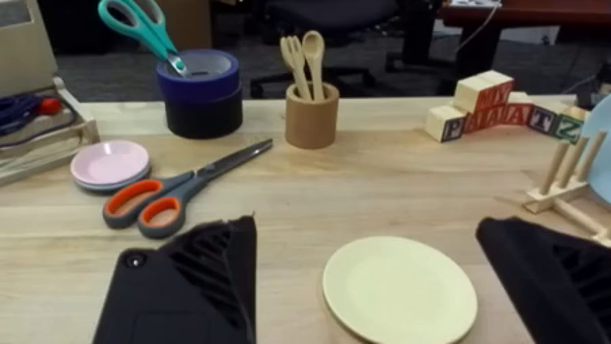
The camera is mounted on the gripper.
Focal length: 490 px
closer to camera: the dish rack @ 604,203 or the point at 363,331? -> point at 363,331
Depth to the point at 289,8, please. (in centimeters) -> 216.5
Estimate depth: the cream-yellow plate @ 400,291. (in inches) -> 15.2
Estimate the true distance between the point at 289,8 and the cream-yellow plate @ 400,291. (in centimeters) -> 195.4
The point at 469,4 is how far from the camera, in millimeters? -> 1384
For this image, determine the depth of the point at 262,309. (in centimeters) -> 36.9
